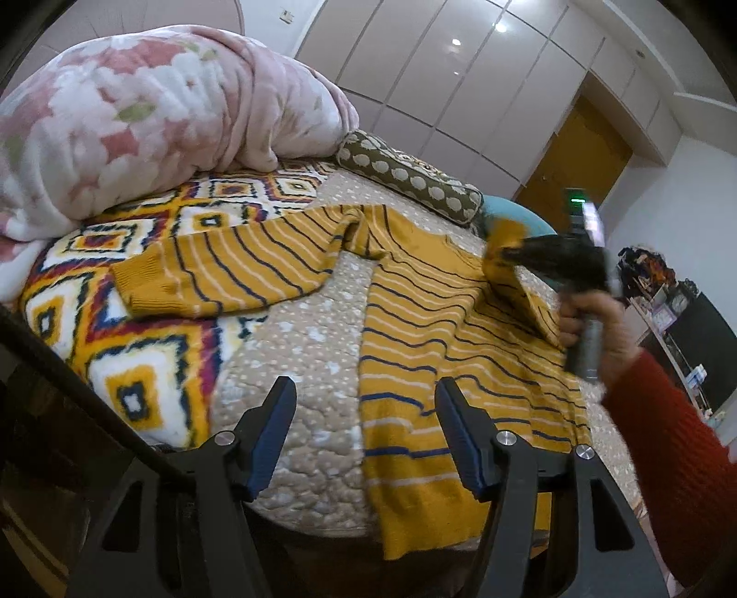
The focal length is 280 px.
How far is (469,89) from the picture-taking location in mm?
1574

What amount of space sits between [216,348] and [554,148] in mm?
3360

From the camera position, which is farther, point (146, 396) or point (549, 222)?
point (549, 222)

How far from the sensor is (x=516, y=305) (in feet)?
1.443

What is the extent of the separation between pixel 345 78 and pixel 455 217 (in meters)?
1.865

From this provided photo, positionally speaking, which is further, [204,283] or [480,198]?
[480,198]

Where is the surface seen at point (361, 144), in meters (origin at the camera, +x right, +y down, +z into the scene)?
(-0.012, -0.424, 0.641)

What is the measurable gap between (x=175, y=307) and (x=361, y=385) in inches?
6.41

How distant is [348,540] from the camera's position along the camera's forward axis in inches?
5.95

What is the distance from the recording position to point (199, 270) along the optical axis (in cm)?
24.4

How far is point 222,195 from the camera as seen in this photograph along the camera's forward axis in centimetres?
36.5

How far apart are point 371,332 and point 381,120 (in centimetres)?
218.3

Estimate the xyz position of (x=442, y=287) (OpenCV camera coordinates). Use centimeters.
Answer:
(11.0, -3.1, 40.1)

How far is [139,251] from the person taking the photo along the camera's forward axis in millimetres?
224

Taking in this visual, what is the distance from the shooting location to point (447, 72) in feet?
4.980

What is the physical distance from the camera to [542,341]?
0.425m

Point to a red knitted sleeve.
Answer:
[668,442]

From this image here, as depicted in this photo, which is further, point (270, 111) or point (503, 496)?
point (270, 111)
